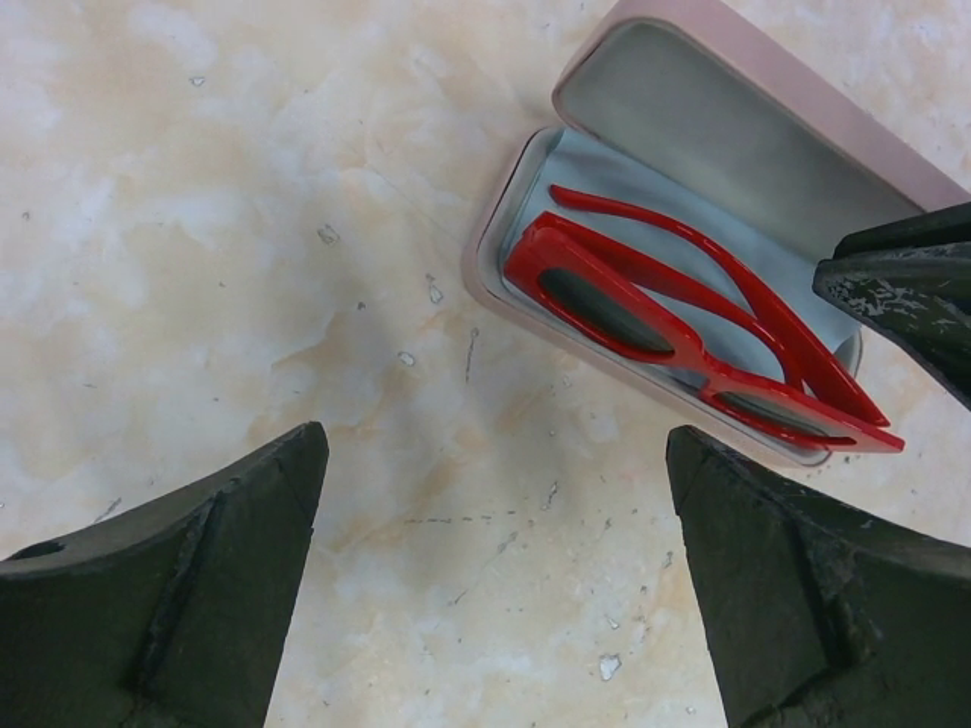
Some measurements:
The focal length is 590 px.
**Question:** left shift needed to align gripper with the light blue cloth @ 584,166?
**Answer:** No

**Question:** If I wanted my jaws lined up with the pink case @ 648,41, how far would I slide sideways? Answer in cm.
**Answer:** Right by 3.8 centimeters

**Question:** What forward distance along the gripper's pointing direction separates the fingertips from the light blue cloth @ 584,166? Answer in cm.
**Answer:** 10.4 centimeters

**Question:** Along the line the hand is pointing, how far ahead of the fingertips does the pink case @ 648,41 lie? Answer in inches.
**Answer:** 3.2 inches

